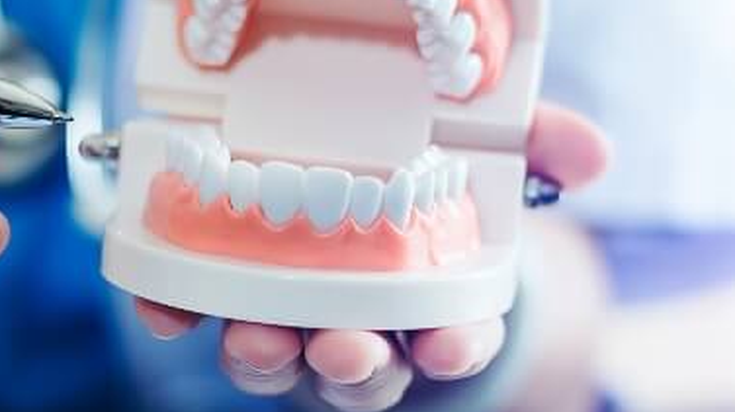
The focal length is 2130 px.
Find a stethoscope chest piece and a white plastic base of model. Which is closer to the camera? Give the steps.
Stethoscope chest piece: pixel (4, 65), depth ≈ 60.1 cm
White plastic base of model: pixel (307, 286), depth ≈ 41.9 cm
Depths: 41.9 < 60.1
Closer to the camera: white plastic base of model
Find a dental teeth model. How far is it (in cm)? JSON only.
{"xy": [331, 84], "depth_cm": 46.6}
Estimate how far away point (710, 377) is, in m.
0.678
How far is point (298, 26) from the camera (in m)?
0.470
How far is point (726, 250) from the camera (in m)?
0.690
